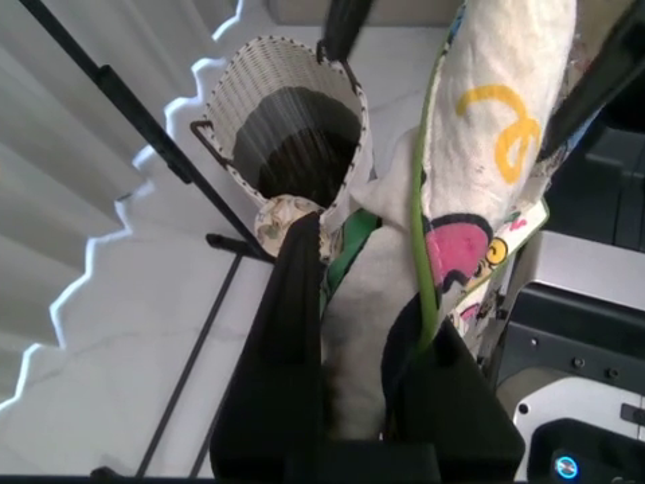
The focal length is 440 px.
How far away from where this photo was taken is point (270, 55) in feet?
3.436

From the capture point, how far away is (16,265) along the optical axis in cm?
117.5

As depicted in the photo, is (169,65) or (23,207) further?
(169,65)

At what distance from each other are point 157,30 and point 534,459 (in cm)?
154.7

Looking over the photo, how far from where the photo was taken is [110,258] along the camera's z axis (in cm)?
138.3

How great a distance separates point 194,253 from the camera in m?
1.331

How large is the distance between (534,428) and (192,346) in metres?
1.029

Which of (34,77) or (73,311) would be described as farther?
(73,311)

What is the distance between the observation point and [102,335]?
50.23 inches

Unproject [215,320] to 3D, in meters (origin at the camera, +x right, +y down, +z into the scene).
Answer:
(-0.303, 0.224, 1.224)

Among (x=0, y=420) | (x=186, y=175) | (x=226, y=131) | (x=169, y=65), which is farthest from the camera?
(x=169, y=65)

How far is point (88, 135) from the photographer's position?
1256 millimetres

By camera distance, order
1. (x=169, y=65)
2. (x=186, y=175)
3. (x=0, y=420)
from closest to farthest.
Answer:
1. (x=186, y=175)
2. (x=0, y=420)
3. (x=169, y=65)

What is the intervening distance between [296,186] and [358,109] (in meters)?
0.417

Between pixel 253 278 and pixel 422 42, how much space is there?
0.980 meters

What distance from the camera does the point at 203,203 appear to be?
140.5cm

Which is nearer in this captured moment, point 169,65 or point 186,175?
point 186,175

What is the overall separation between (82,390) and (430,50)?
1.520 m

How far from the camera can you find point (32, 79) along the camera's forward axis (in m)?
1.072

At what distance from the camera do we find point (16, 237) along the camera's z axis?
45.06 inches

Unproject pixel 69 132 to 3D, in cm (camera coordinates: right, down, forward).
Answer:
(-72.0, -31.2, 119.8)

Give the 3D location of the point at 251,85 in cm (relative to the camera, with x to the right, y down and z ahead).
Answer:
(-17.7, -39.2, 108.4)

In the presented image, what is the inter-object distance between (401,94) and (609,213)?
44.23 inches
